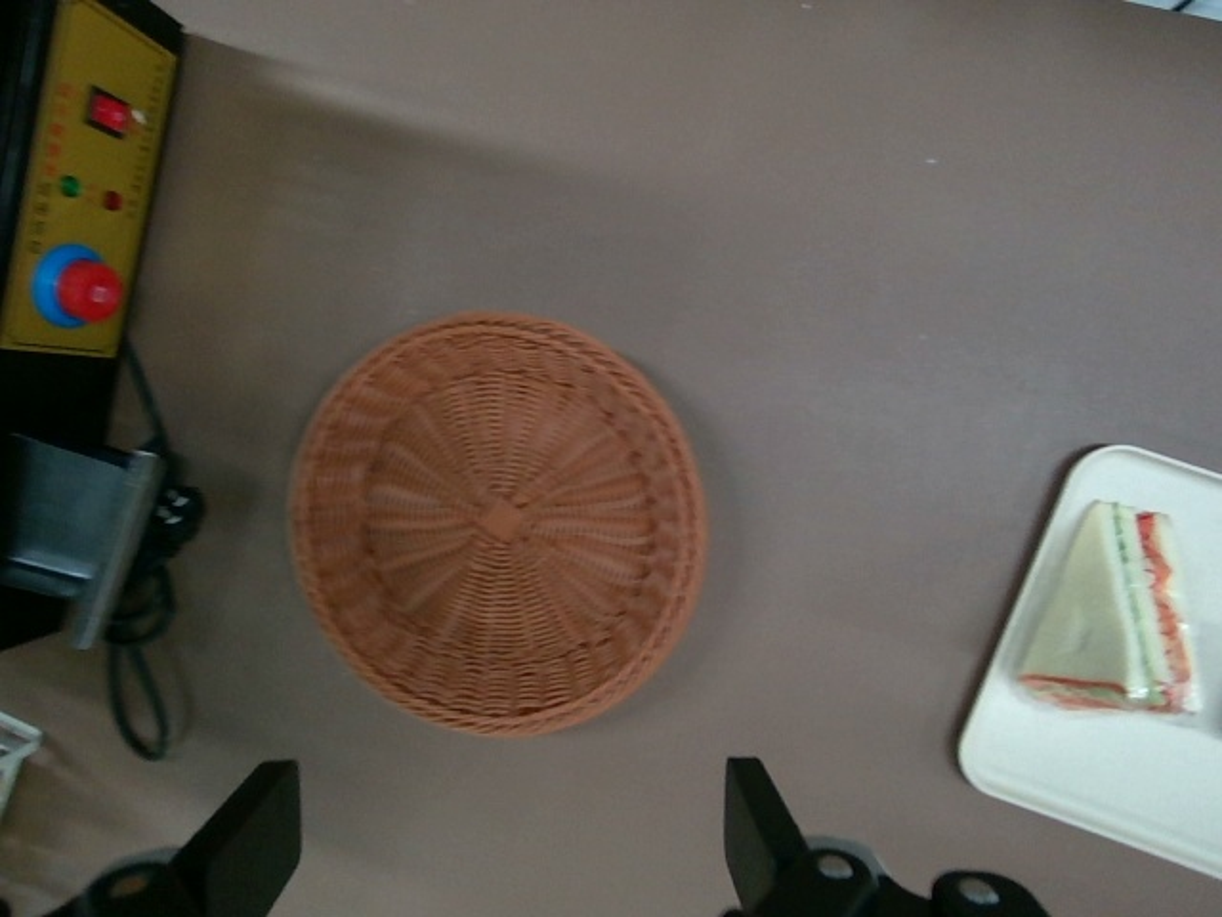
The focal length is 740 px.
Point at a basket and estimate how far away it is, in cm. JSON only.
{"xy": [499, 497], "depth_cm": 54.9}
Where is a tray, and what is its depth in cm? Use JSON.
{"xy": [1135, 778], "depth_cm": 52.4}
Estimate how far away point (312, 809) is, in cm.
59.8
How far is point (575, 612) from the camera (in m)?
0.55
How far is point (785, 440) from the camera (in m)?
0.54
